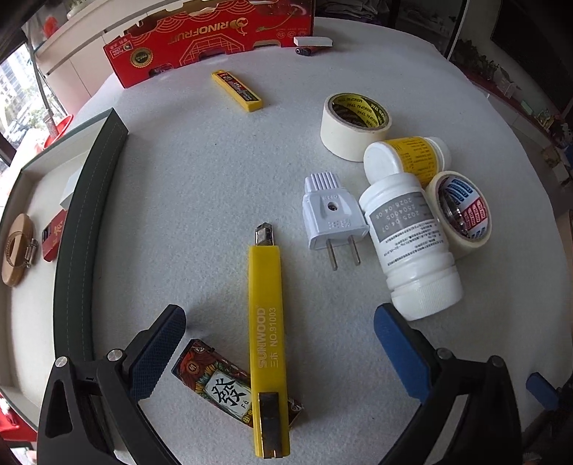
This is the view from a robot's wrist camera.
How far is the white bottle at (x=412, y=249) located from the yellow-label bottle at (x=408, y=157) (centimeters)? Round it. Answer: 6 cm
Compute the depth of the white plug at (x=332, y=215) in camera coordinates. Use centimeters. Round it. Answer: 12 cm
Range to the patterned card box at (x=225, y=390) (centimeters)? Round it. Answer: 9 cm
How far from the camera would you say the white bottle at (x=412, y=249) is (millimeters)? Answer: 88 mm
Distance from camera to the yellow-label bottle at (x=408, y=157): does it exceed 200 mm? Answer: no
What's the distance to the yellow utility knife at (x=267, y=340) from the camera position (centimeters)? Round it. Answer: 9 cm
